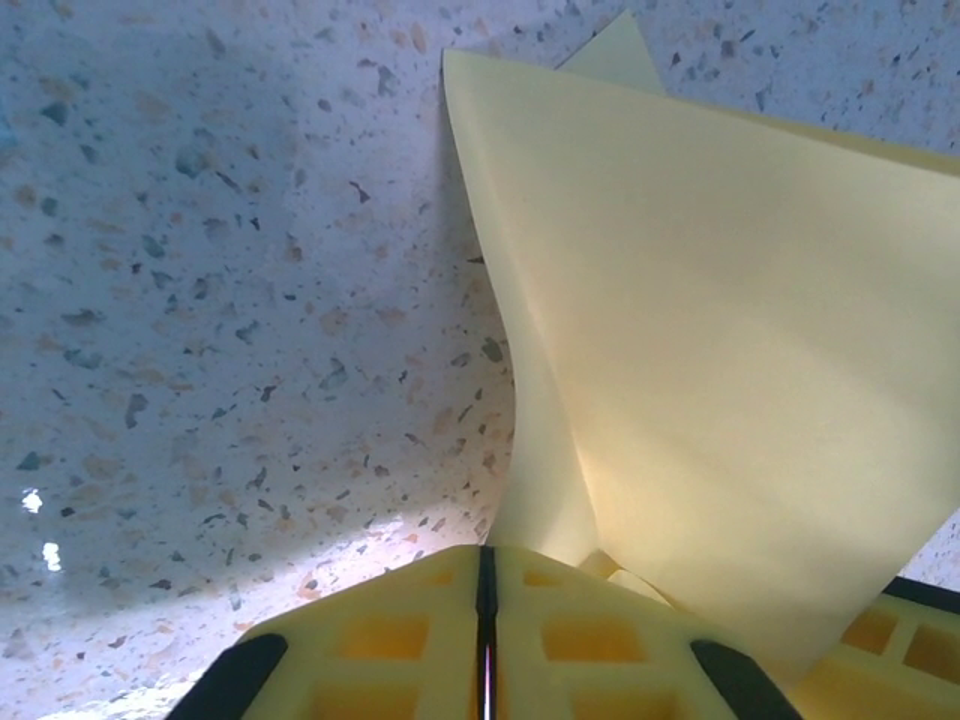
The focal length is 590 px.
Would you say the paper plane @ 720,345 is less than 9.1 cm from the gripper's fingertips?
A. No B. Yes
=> B
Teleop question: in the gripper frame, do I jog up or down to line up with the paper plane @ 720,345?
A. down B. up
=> B
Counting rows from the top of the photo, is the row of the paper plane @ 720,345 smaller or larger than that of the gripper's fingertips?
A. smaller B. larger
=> A
